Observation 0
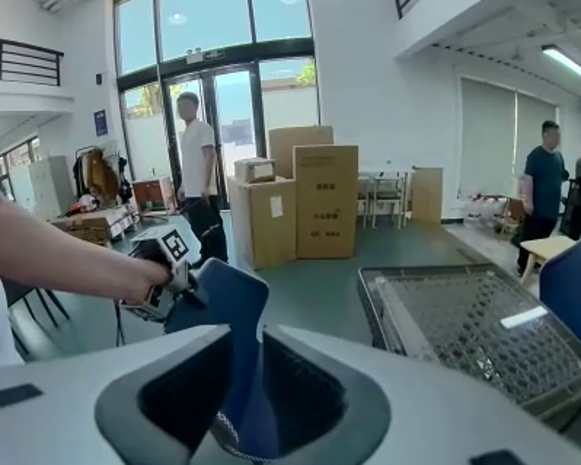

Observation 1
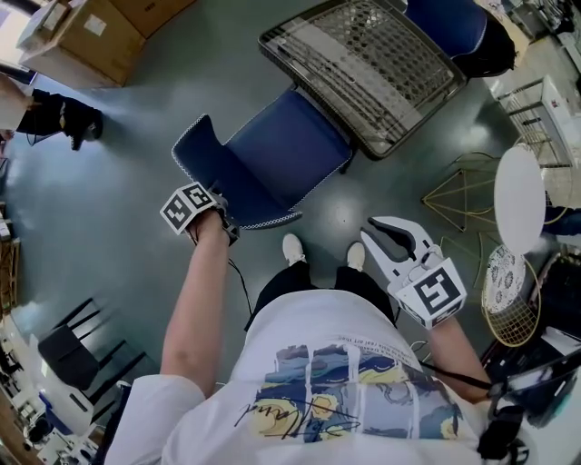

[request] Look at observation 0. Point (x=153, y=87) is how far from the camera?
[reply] Maybe 10.4 feet.
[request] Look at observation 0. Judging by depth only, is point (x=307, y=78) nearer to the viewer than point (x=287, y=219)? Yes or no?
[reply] no
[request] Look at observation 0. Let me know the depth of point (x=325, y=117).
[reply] About 10.9 feet from the camera.
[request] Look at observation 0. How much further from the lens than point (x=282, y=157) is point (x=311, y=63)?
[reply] The gap is 2.1 feet.
